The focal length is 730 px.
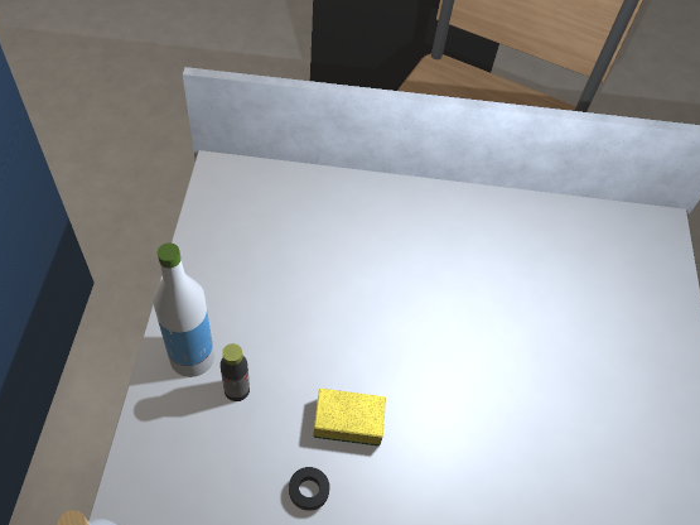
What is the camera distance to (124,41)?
256.5 centimetres

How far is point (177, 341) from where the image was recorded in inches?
42.90

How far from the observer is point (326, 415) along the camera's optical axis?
1.126 metres

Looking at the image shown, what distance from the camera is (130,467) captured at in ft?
3.581

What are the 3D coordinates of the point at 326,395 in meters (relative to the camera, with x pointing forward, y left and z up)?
(1.146, 0.038, -0.211)

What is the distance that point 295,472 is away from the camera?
1091 millimetres

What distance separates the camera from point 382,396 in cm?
115.3

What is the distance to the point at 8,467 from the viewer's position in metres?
1.553

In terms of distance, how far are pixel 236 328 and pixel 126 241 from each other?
95.1cm

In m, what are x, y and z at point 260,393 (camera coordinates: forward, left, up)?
(1.182, 0.147, -0.215)

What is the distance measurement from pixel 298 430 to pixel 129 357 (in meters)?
0.862

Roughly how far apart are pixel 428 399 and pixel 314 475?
0.233 m

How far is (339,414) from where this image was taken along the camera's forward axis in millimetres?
1129

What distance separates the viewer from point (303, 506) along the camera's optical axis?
1.065m

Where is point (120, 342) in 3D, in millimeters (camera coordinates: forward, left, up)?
(1880, 606, -211)
